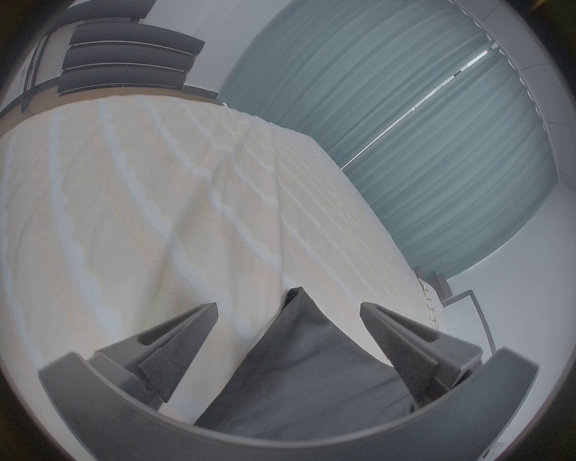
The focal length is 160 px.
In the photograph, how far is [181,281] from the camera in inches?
4.03

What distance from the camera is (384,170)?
43.86 inches

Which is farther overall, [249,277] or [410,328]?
[249,277]

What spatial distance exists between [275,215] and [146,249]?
0.162 m

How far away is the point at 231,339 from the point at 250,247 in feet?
0.300

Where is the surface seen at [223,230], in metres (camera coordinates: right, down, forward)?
(-0.066, -0.001, 0.154)

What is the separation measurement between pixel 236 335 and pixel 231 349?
1.2cm

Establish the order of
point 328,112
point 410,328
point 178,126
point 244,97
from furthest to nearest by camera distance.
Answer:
1. point 244,97
2. point 328,112
3. point 178,126
4. point 410,328

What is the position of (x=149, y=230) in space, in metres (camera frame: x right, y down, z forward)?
(-0.116, 0.000, 0.103)

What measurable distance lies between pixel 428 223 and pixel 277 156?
5.054ft

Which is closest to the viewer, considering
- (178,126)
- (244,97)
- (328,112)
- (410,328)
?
(410,328)

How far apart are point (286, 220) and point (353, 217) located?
14.31 inches

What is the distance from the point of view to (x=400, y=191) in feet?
3.709

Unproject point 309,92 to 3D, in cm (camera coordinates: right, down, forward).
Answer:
(19.1, -119.1, 106.1)

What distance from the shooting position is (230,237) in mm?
155

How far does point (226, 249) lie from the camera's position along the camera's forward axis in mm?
144

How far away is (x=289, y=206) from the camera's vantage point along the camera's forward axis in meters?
0.267

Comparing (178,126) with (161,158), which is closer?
(161,158)

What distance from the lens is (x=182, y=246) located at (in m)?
0.116

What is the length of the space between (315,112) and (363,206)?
0.949 meters

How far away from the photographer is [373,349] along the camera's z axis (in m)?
0.205

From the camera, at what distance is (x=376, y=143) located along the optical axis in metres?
1.047

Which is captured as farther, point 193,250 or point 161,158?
point 161,158
